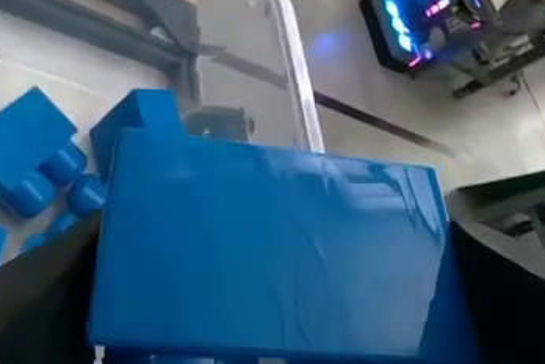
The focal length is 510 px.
depth of the blue block at x=279, y=256
around 8.4 cm
Can I get the width of the blue block at x=279, y=256?
around 3.6 cm
The length of the blue block at x=279, y=256 is what?
around 6.1 cm
